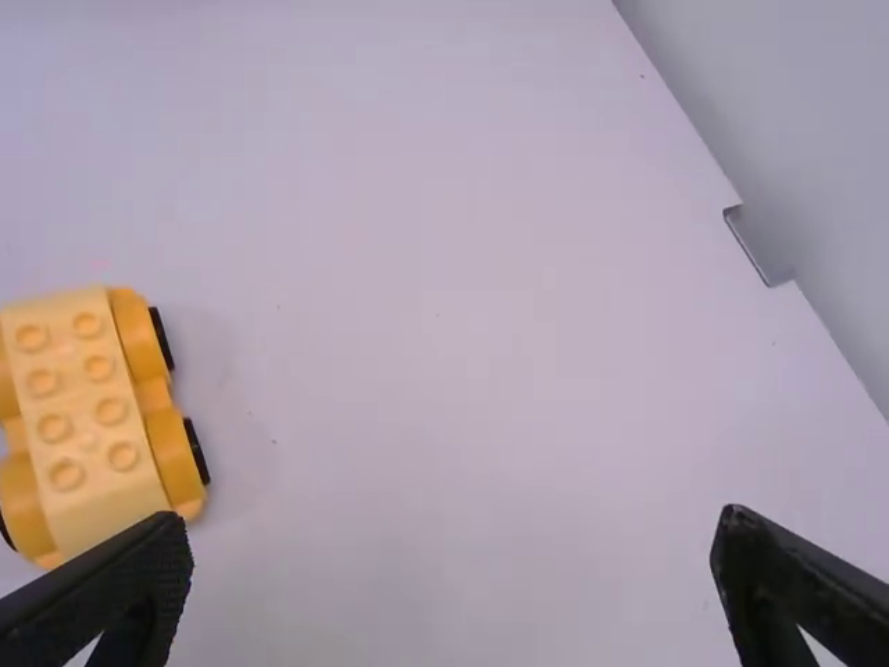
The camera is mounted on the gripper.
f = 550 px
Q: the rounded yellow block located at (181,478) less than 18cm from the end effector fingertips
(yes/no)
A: Yes
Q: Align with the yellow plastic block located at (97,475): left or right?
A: Left
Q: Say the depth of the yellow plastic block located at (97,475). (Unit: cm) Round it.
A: 17cm
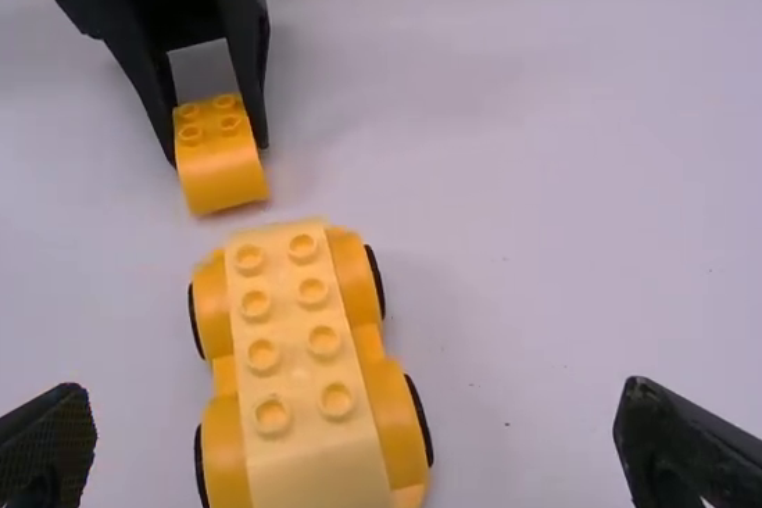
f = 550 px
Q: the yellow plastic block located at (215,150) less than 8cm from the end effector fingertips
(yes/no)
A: No
